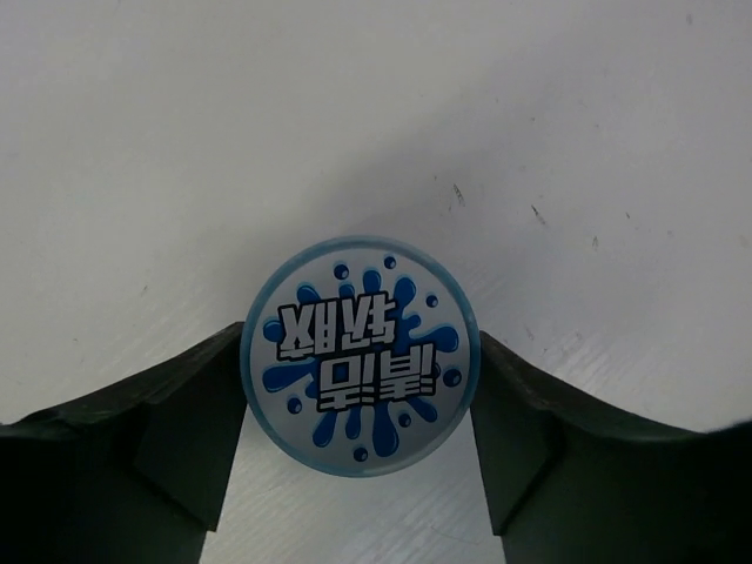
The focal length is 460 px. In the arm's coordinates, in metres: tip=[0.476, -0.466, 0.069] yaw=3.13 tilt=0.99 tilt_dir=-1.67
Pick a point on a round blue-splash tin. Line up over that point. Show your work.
Round blue-splash tin: pixel (358, 353)
Spot straight below the gripper: (357, 337)
Error right in the picture ≈ -0.002 m
Error up in the picture ≈ -0.004 m
Picture right, in the arm's axes = (cos(yaw), sin(yaw)) = (cos(3.13), sin(3.13)) = (-1.000, 0.012)
Picture up, in the arm's axes = (-sin(yaw), cos(yaw)) = (-0.012, -1.000)
Move = error right × picture right + error up × picture up = -0.002 × (-1.000, 0.012) + (-0.004) × (-0.012, -1.000) = (0.002, 0.004) m
Goal = tip + move = (0.476, -0.466) + (0.002, 0.004) = (0.478, -0.462) m
Distance to move = √(0.002² + 0.004²) = 0.004 m
Already lined up (within 0.02 m)? 0.004 < 0.02, so yes
